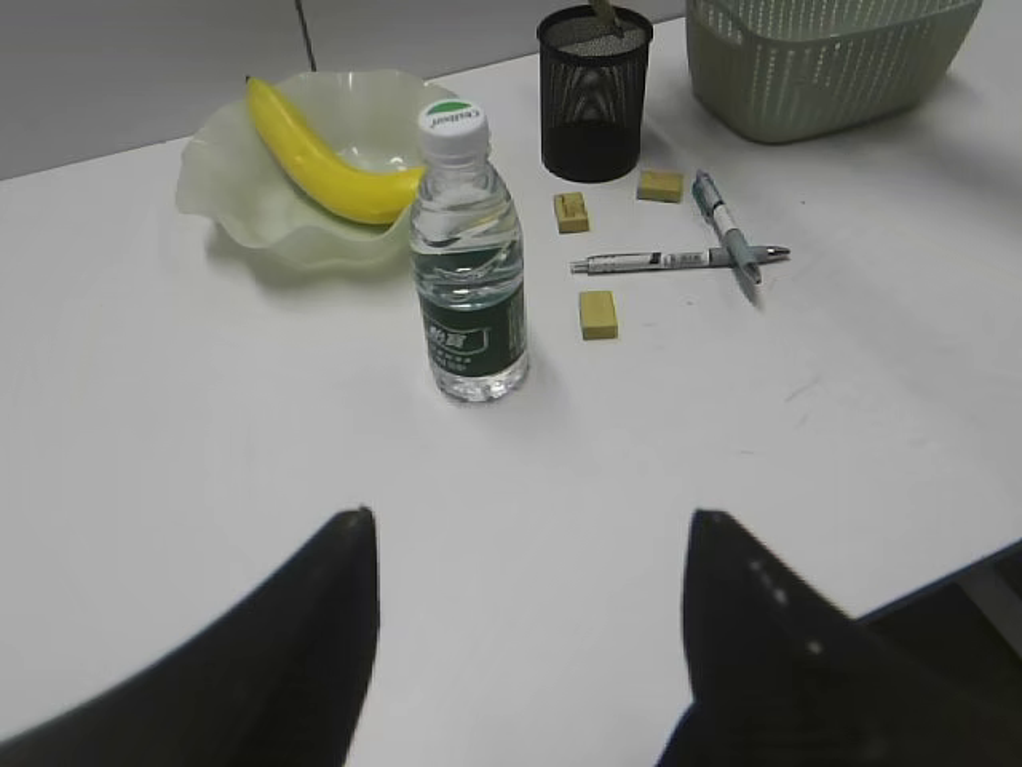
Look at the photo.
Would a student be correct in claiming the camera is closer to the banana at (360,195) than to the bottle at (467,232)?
no
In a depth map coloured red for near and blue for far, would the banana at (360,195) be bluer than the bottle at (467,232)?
yes
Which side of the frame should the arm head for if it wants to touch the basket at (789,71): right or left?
right
